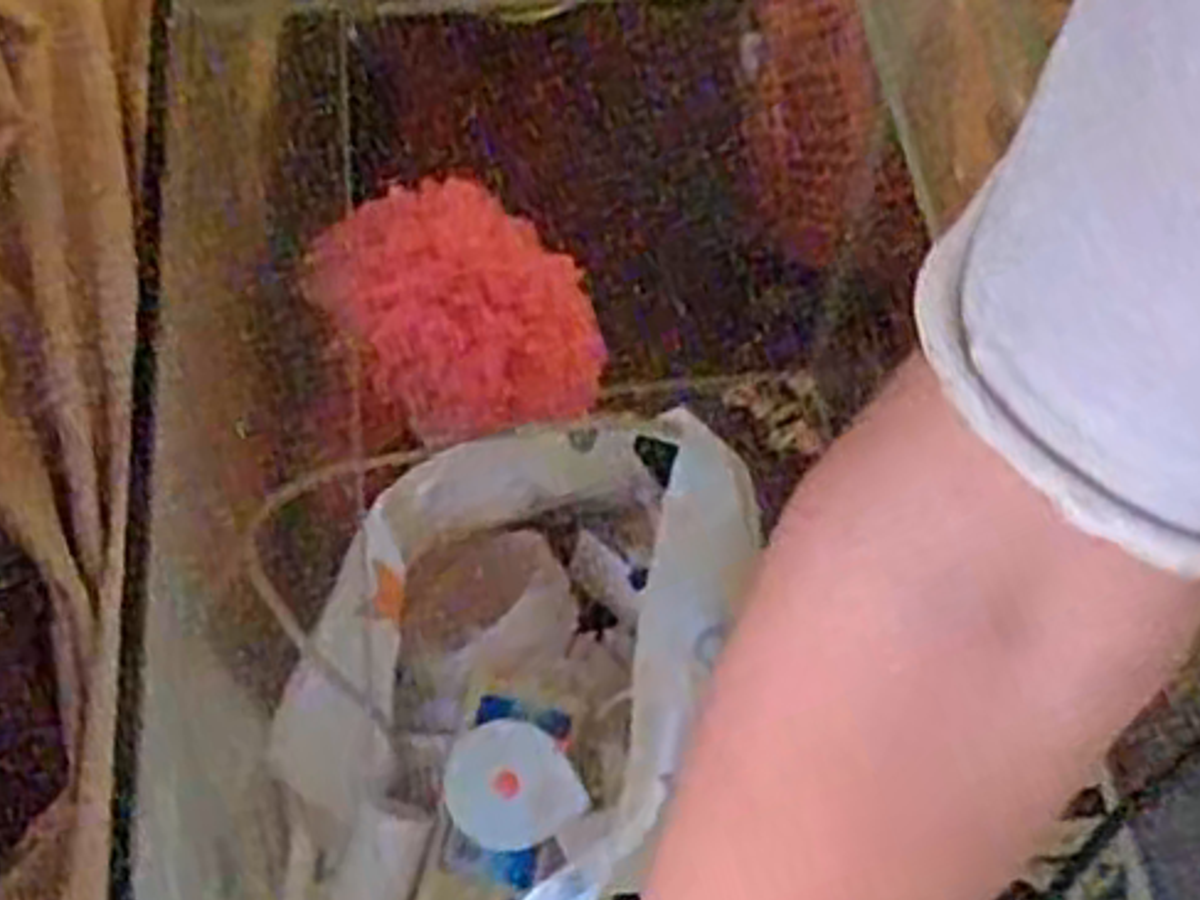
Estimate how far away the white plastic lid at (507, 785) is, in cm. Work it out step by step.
Endpoints: (442, 798), (589, 798)
Physical size ≈ 6.0 cm
Size in the image = 589 − 442 = 147 px
Focal length ≈ 1500 px
Depth = focal length × physical size ÷ size in the image = 1500 × 6.0 ÷ 147 = 61.2 cm
